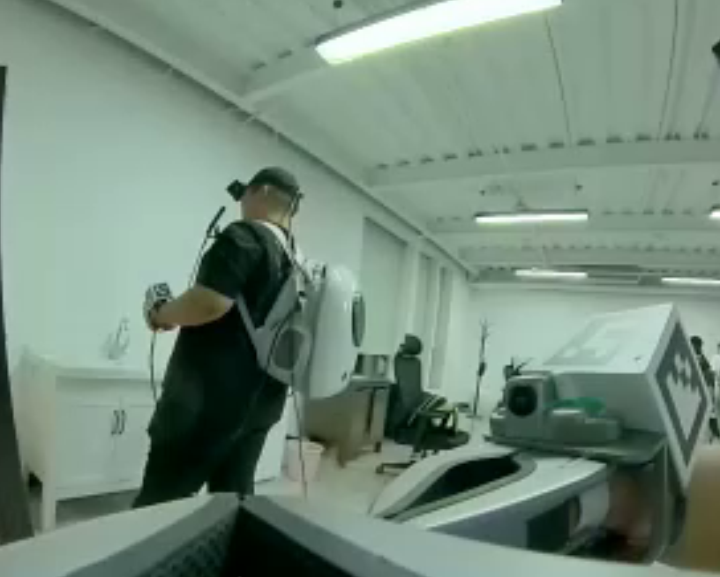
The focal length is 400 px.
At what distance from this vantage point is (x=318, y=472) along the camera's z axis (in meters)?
2.985

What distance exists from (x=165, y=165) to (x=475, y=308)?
4.255 m

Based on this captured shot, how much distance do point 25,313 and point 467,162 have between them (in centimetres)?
383.6

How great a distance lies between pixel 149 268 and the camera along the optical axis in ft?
7.238

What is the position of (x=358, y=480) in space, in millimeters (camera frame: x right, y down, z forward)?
(46, 1484, 2962)

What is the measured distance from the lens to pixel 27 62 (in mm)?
1495

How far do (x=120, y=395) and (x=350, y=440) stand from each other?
87.74 inches

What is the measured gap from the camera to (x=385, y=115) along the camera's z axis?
10.746ft

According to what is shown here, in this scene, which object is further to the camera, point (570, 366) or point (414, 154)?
point (414, 154)

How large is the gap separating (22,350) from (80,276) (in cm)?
52.5

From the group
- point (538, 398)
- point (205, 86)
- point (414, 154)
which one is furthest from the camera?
point (414, 154)

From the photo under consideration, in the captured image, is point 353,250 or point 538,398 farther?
point 353,250

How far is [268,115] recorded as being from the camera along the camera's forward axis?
2.969 metres

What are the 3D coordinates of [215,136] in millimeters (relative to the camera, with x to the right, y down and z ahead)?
(-1002, -1140, 2686)

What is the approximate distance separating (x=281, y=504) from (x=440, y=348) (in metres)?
5.249

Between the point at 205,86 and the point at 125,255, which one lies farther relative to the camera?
the point at 205,86

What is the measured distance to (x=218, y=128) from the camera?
8.892ft

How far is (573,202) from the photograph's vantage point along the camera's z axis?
4.473 meters

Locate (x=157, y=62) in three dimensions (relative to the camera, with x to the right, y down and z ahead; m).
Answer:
(-1.254, -1.562, 2.230)

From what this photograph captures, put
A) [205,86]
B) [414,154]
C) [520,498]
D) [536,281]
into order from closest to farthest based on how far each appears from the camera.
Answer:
[520,498] < [205,86] < [414,154] < [536,281]

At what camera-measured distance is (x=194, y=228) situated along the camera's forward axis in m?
2.521

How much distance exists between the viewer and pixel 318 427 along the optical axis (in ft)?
11.200

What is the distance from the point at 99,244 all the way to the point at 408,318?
3.832m
